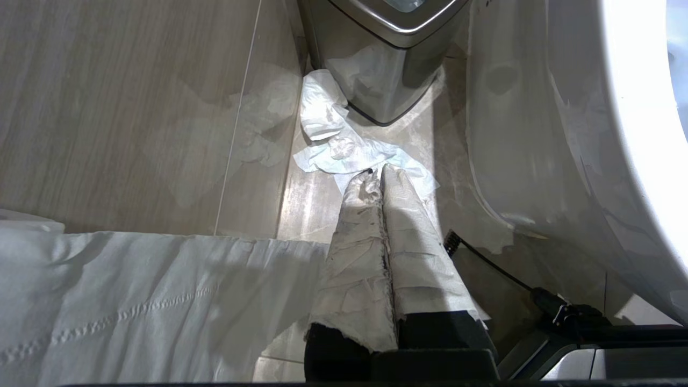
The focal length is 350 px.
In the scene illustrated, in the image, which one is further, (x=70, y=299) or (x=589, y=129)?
(x=589, y=129)

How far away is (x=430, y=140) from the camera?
2.197ft

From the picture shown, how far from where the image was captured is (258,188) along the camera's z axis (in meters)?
0.474

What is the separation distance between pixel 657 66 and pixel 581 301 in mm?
509

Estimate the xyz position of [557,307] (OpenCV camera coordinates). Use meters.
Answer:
(0.289, 0.147, 0.467)

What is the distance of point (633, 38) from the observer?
0.247 m

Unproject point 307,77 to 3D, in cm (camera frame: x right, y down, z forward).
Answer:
(-6.5, -22.2, 63.8)

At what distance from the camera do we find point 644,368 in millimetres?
363

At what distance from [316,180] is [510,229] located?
37.4cm

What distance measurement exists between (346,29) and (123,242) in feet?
1.385

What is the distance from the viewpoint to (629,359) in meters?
0.367

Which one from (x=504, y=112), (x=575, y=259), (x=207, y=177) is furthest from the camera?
(x=575, y=259)

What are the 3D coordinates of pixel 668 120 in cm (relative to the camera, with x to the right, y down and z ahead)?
(22.4, -5.4, 23.7)

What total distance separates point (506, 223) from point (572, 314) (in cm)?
22.1

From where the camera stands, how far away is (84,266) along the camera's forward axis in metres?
0.080

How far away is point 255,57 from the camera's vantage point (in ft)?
1.312

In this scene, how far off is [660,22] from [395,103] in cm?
36.5

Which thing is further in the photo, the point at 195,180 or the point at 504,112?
the point at 504,112

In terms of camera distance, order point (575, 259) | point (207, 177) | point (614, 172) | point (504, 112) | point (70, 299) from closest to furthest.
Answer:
point (70, 299), point (614, 172), point (207, 177), point (504, 112), point (575, 259)

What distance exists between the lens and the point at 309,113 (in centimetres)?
63.3

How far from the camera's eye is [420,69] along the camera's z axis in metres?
0.511

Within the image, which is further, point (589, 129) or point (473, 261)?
point (473, 261)

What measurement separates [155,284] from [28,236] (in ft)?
0.156
